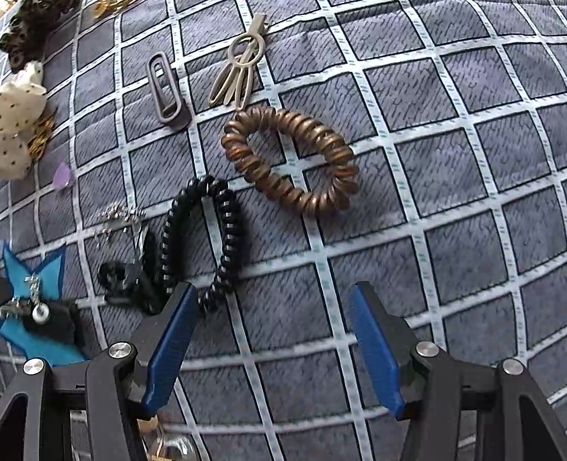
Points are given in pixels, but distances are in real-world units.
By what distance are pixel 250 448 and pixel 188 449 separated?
0.04 metres

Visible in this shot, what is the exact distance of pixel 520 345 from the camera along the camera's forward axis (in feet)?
0.37

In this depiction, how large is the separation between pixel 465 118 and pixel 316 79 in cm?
7.5

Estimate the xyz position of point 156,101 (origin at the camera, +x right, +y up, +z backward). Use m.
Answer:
(-0.067, 0.068, -0.146)

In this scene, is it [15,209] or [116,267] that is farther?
[15,209]

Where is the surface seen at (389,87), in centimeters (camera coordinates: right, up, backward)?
(5.0, 6.6, -12.9)

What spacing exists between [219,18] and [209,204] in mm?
110

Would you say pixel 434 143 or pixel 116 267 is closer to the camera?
pixel 434 143

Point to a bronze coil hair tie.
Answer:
(291, 160)

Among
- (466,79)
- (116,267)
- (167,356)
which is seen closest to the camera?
(167,356)

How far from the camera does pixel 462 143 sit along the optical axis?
0.12 m

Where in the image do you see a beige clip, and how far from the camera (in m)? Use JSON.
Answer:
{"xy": [243, 63], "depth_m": 0.139}

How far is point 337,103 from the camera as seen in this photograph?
134 mm

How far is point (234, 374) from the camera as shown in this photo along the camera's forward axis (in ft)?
0.45

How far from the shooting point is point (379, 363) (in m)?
0.08

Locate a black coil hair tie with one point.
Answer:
[204, 239]

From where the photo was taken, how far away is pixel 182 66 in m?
0.15

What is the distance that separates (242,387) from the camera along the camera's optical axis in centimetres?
13.7

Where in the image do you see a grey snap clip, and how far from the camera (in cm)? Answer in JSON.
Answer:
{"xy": [166, 89], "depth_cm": 15.1}

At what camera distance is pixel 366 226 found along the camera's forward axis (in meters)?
0.13

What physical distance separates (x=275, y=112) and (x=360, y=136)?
39 mm
